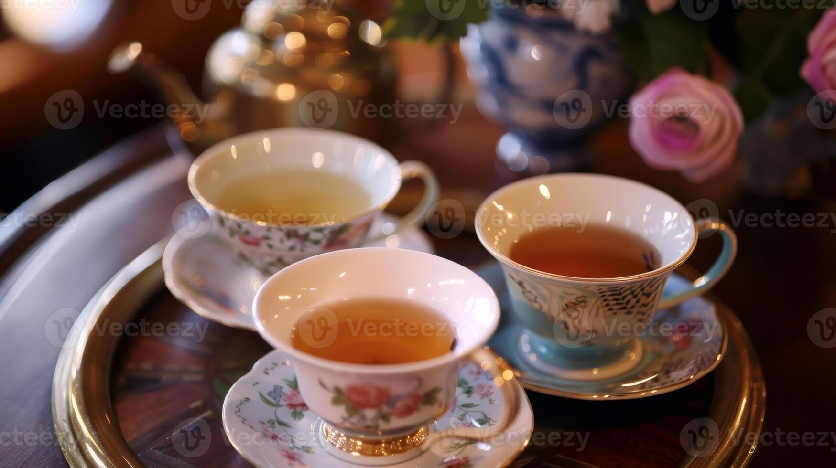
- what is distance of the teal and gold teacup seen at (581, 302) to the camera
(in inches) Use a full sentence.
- The teal and gold teacup seen at (581, 302) appears at a camera distance of 17.1 in.
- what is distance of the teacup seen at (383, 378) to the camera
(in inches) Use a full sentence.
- The teacup seen at (383, 378) appears at a camera distance of 14.8 in.
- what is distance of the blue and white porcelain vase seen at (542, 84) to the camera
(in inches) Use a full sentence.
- The blue and white porcelain vase seen at (542, 84) appears at a camera distance of 22.1 in.
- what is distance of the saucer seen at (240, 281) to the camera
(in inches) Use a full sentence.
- The saucer seen at (240, 281) appears at a camera distance of 20.5 in.
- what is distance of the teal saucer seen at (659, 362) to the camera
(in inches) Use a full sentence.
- The teal saucer seen at (659, 362) appears at a camera distance of 18.0 in.
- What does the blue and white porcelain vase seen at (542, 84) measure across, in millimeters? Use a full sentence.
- To grasp the blue and white porcelain vase seen at (542, 84), the gripper must open about 104 mm.
